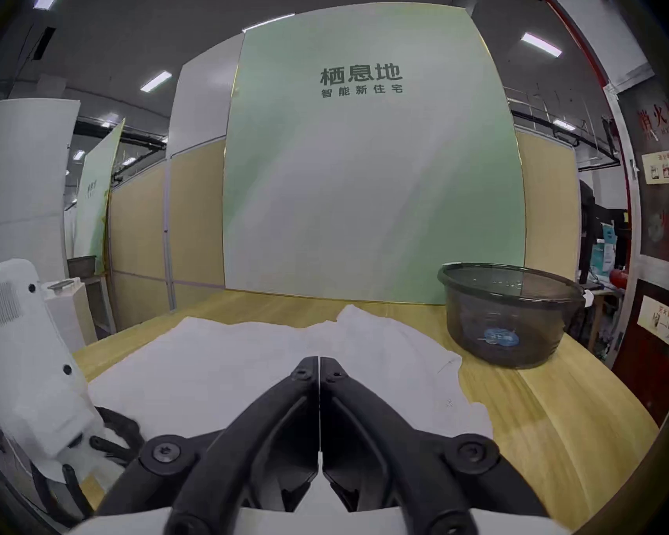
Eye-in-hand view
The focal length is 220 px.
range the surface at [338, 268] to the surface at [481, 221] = 502 mm
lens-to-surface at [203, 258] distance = 868 mm
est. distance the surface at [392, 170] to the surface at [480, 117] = 404 mm
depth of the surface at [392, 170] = 654 mm
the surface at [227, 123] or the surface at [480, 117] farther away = the surface at [227, 123]
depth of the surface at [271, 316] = 605 mm
